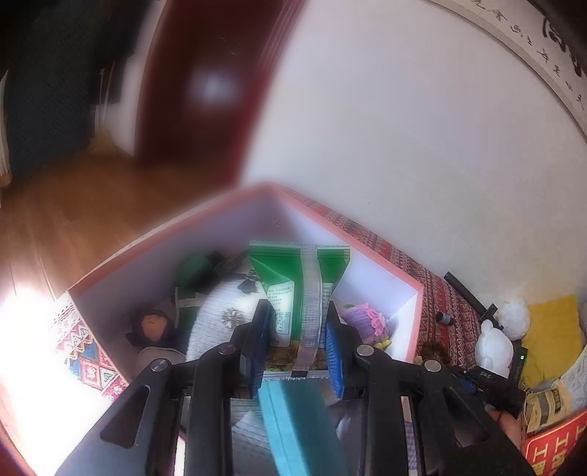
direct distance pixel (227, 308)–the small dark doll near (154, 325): 9 cm
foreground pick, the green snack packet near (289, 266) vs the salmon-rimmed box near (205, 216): the green snack packet
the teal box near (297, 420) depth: 13 cm
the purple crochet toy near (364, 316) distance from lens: 30 cm
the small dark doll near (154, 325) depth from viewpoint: 21 cm
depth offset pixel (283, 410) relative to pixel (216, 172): -135 cm
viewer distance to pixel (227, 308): 23 cm
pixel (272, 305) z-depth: 11 cm
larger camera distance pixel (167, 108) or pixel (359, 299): pixel (167, 108)
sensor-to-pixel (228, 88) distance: 137 cm
